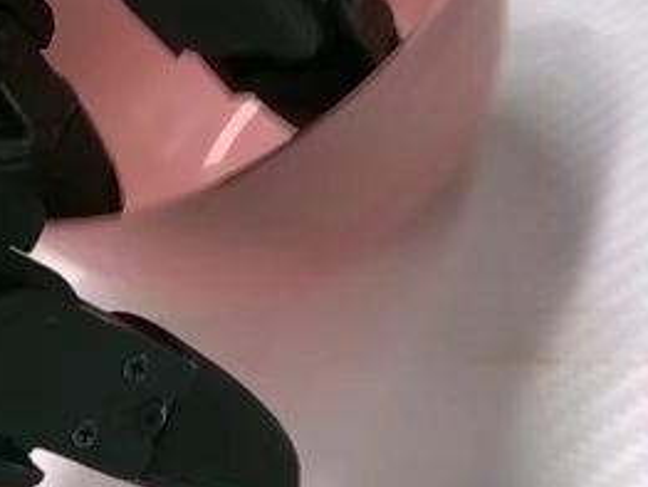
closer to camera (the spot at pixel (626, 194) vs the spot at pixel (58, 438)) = The spot at pixel (58, 438).
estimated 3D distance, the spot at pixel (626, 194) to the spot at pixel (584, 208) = 0.8 cm.
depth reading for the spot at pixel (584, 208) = 18.6 cm.
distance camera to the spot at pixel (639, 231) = 17.8 cm.
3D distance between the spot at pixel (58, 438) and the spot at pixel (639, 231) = 11.4 cm.
